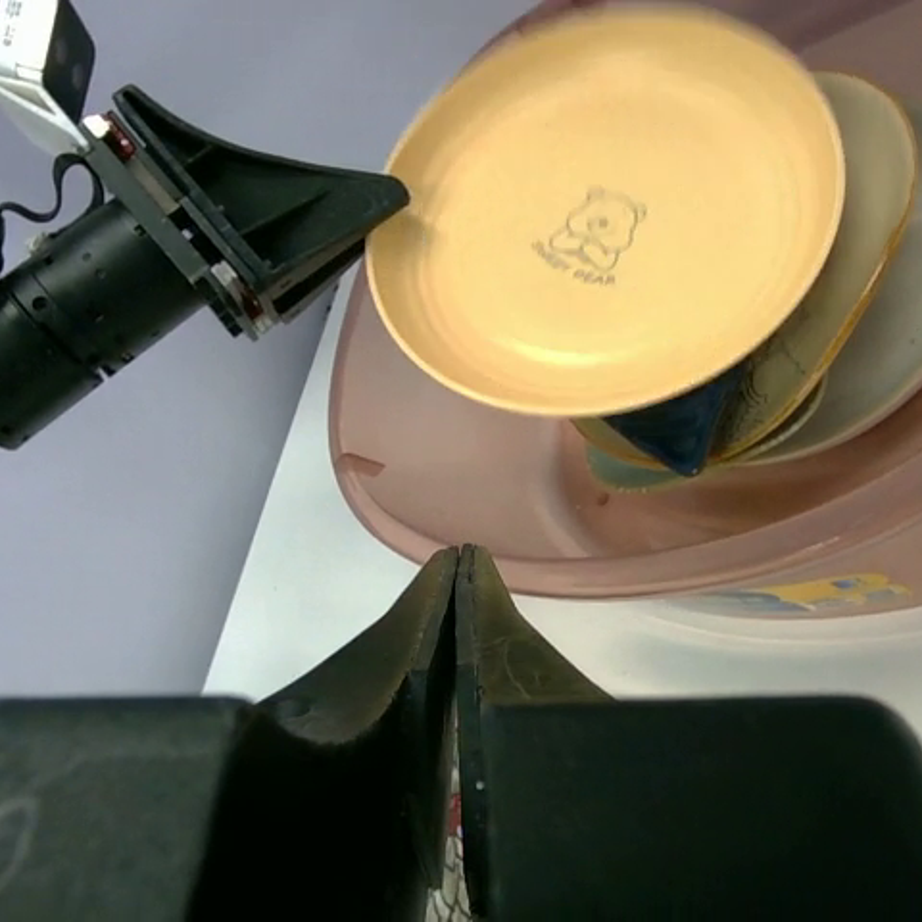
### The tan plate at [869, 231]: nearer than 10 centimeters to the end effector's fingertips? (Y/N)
N

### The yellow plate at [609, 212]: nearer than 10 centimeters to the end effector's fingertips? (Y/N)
N

